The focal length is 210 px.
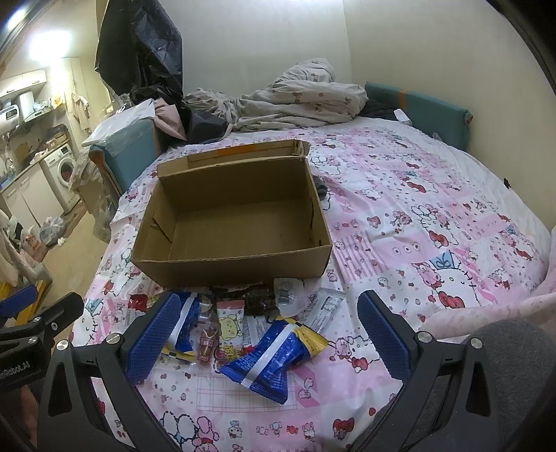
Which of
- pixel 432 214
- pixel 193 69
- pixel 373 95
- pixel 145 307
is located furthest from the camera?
pixel 193 69

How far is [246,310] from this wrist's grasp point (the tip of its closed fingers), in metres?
0.167

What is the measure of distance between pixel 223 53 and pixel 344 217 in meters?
1.678

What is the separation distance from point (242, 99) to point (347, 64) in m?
1.089

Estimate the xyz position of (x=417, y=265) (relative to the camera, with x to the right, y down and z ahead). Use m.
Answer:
(0.244, 0.056, 0.288)

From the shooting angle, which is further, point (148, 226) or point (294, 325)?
point (148, 226)

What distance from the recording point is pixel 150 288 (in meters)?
0.331

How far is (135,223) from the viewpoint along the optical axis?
1.610ft

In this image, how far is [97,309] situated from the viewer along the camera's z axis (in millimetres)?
287

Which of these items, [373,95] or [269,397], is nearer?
[269,397]

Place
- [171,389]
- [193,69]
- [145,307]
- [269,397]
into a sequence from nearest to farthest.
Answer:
1. [269,397]
2. [171,389]
3. [145,307]
4. [193,69]

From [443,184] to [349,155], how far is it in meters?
0.319

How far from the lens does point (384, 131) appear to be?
0.851 metres

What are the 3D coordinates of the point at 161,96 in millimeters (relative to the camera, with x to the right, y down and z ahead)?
(-582, -731, 883)

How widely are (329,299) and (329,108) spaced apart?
1043mm

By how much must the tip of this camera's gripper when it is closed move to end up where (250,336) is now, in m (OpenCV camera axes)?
(-0.025, 0.097, 0.119)

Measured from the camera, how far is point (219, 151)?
0.516 meters

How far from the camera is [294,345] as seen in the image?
0.686ft

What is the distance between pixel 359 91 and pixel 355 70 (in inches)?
30.32

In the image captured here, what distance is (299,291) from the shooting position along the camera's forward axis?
0.989 ft

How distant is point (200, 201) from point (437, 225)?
19.58 inches

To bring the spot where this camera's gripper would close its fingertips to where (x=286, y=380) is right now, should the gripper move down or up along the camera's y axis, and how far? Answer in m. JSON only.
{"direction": "down", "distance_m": 0.126}

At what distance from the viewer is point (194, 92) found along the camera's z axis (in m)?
1.032

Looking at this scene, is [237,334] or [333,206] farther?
[333,206]

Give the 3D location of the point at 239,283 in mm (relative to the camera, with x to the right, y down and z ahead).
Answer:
(-45, 78, 315)

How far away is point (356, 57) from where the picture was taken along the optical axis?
1.261 meters

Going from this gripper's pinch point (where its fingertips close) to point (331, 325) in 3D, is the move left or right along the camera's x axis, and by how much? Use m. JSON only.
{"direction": "right", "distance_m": 0.082}
